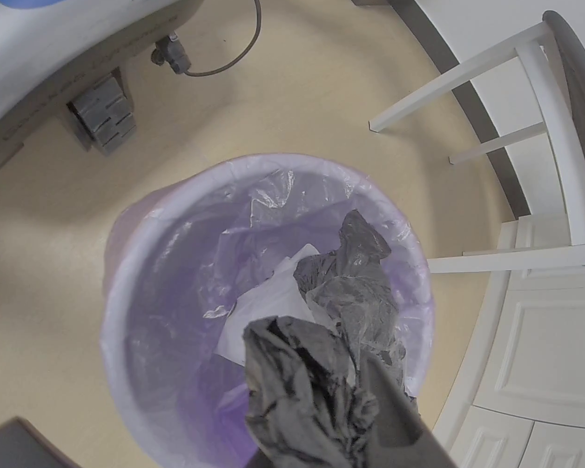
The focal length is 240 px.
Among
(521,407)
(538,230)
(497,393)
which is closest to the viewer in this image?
(521,407)

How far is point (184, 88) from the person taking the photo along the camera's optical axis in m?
0.36

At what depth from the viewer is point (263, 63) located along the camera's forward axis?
1.396ft

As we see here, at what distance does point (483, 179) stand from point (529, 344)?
713 mm

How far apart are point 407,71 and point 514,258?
2.408 feet

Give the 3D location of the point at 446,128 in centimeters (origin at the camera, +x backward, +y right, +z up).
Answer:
(-72.5, 55.0, 39.4)

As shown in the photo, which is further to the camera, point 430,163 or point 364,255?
point 430,163

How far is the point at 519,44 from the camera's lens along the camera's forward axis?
194mm

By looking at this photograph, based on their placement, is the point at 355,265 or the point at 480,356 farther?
the point at 480,356

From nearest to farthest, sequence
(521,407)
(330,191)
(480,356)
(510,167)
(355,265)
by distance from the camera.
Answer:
(355,265) < (330,191) < (521,407) < (480,356) < (510,167)

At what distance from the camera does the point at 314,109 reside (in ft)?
1.53

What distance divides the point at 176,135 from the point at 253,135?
126mm

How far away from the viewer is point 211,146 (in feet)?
1.21

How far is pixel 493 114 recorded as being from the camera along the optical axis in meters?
0.72

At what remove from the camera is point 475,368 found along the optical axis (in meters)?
0.52

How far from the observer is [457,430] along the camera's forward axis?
42.6cm

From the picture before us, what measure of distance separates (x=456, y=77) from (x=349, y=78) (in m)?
0.28

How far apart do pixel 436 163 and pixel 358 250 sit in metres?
0.73

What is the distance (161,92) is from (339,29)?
1.715 ft

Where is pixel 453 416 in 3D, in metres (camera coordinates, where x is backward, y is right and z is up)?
(-0.463, 0.408, -0.507)

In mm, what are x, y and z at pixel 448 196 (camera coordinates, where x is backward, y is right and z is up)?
(-662, 493, 123)

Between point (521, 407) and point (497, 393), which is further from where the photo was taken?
point (497, 393)

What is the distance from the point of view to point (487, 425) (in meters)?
0.37
